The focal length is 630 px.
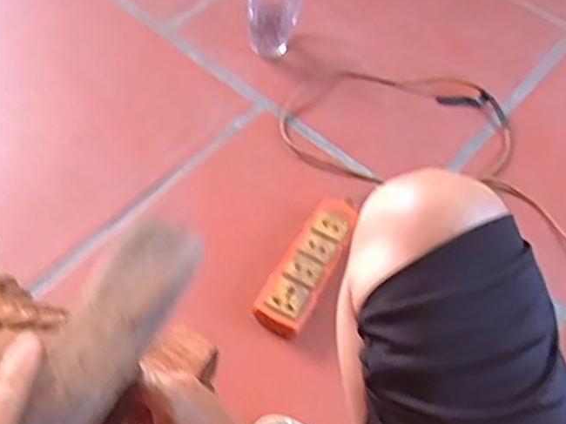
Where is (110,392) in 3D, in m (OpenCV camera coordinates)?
(-0.094, 0.098, 0.331)

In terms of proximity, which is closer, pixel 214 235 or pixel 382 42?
pixel 214 235

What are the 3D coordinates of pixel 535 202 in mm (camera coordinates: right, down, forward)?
(364, -13, 938)

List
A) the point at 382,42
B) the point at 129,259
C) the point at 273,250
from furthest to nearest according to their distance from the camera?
the point at 382,42
the point at 273,250
the point at 129,259

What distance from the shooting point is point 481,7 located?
1.19 meters

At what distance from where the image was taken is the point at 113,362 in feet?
1.09

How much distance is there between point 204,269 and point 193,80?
0.34 metres

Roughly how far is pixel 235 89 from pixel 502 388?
0.70 m

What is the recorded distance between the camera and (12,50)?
101.3cm

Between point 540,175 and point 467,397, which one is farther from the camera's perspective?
point 540,175

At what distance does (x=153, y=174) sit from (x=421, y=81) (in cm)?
46.9

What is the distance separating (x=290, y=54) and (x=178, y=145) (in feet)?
0.90

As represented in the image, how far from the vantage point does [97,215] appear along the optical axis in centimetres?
85.3

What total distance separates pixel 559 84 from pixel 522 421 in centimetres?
80.5

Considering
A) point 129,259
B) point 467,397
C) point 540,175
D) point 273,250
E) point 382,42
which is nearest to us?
point 129,259

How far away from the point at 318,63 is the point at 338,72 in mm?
41

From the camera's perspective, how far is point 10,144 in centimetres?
90.2

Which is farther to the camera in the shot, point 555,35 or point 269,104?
point 555,35

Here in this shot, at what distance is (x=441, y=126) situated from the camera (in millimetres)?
998

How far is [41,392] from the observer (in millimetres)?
307

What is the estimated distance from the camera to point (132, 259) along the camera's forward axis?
376 millimetres

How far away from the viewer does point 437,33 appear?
110.9 centimetres

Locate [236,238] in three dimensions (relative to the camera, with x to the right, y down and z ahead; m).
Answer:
(-0.066, 0.037, 0.877)
